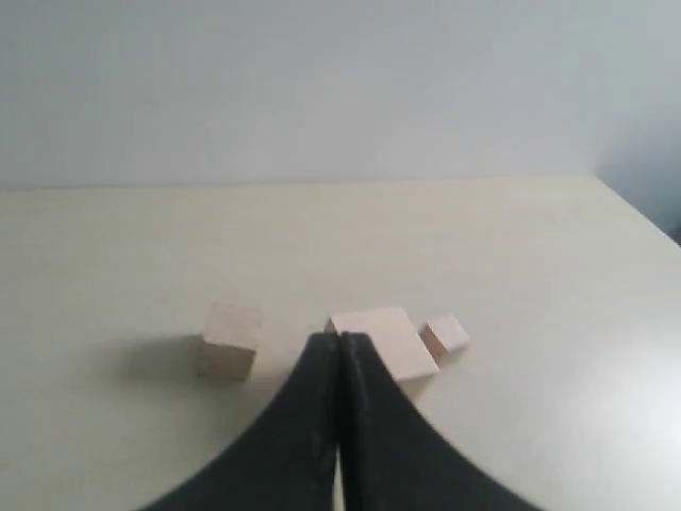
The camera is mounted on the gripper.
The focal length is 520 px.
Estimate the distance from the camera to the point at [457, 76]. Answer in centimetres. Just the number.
74
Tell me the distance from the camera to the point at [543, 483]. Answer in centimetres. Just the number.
50
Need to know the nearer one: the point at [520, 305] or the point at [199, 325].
point at [199, 325]
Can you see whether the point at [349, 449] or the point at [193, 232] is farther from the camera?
point at [193, 232]
